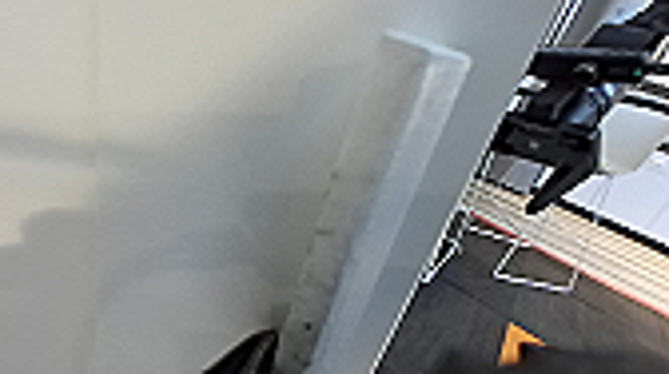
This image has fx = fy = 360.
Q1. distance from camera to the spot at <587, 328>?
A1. roughly 1.91 metres

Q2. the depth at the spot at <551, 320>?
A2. roughly 1.88 metres

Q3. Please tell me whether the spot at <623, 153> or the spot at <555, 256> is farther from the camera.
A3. the spot at <555, 256>

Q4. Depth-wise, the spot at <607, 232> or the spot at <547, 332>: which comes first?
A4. the spot at <547, 332>

